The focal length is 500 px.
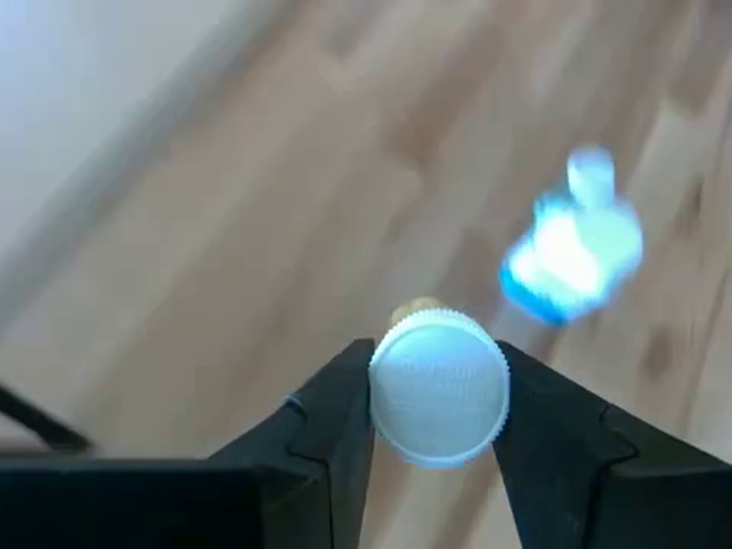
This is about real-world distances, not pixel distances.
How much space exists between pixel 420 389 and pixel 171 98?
1.027ft

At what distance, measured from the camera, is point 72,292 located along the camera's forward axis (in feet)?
0.941

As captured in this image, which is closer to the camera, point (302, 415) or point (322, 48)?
point (302, 415)

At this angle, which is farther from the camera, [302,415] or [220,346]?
[220,346]

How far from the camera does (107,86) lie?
33.0cm

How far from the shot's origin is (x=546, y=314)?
307 millimetres

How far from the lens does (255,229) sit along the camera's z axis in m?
0.311

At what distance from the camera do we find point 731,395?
312mm

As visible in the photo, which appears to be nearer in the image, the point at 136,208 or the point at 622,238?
the point at 622,238

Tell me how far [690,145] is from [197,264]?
0.375 meters

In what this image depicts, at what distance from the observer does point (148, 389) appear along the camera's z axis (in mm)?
275

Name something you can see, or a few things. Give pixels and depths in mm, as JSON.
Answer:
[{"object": "white cap", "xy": [436, 386], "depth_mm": 87}]

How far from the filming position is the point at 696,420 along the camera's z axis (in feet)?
0.996

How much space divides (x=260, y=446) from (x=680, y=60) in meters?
0.484

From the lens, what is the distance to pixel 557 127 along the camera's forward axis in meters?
0.363

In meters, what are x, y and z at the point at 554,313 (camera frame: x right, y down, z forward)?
(0.118, 0.024, 0.301)

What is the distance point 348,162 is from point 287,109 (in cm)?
5.7

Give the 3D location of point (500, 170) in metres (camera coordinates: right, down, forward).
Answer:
(0.096, -0.074, 0.345)
